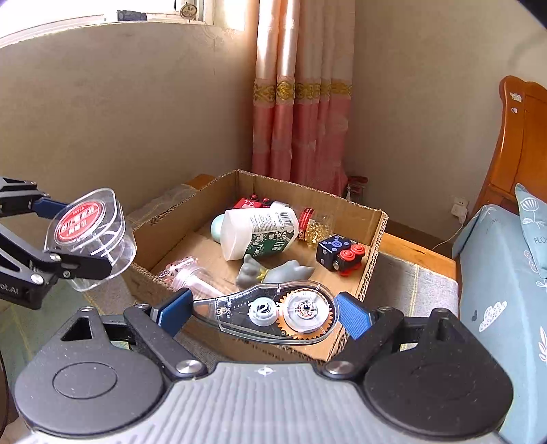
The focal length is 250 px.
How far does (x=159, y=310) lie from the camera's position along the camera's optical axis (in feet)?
0.328

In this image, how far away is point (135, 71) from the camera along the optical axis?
0.339 meters

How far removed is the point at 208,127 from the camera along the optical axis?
571mm

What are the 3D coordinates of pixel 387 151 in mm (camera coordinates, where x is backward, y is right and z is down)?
(-1111, 613, -413)

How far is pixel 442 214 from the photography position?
1.115 metres

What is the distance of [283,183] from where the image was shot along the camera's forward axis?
1.271 ft

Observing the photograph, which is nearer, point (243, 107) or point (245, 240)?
point (245, 240)

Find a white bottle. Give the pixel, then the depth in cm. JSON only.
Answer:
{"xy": [260, 232], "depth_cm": 28.1}

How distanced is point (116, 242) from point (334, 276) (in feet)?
0.824

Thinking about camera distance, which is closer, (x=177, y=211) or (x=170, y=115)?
(x=177, y=211)

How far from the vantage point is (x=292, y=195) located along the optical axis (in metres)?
0.390

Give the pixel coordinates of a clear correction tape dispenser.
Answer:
[284, 313]

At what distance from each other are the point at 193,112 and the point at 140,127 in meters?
0.147

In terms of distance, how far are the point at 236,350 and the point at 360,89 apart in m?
1.232

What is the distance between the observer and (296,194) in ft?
1.261

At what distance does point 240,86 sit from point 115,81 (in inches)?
14.70

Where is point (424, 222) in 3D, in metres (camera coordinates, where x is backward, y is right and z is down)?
(-1.198, 0.877, -0.065)

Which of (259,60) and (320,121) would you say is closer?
(259,60)

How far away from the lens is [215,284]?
24.2cm
